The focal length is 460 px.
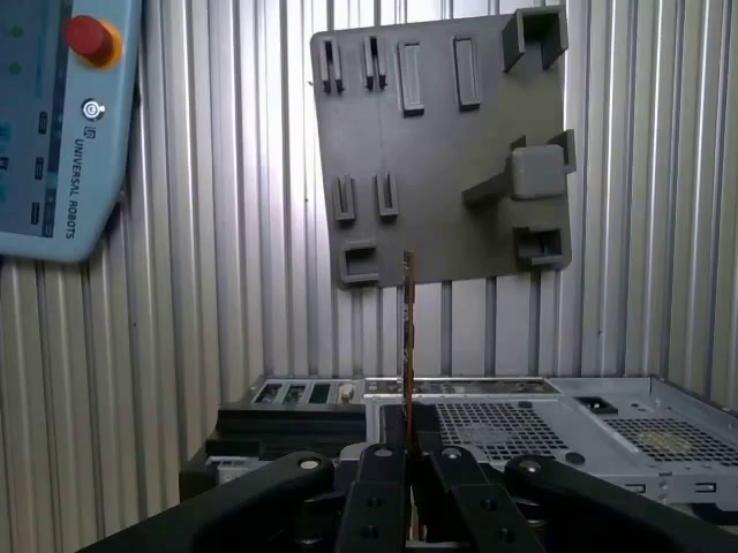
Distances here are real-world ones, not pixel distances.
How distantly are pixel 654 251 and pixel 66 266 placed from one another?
20.16 inches

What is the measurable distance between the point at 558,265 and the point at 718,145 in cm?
17.1

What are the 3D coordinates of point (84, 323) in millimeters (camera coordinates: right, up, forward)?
(-250, -37, 397)

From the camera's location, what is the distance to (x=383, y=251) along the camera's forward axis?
0.387 m

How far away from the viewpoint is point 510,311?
15.68 inches

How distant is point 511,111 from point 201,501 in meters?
0.375

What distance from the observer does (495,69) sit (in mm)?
374

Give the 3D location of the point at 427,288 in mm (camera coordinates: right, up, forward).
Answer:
(50, -6, 395)

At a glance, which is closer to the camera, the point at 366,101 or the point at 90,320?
the point at 366,101

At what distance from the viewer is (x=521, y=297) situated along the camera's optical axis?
0.397 m

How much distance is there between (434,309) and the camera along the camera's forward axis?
0.397 metres

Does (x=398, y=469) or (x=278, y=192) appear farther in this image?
(x=278, y=192)

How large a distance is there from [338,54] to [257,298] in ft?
0.693

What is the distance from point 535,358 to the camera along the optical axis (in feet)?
1.318

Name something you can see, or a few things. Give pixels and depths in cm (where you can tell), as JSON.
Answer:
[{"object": "teach pendant", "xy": [52, 128], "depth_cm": 35.3}, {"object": "stick", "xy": [408, 333]}]

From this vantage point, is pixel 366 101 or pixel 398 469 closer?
pixel 398 469

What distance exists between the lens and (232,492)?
9.2 cm

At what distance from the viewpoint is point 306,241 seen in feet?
1.284
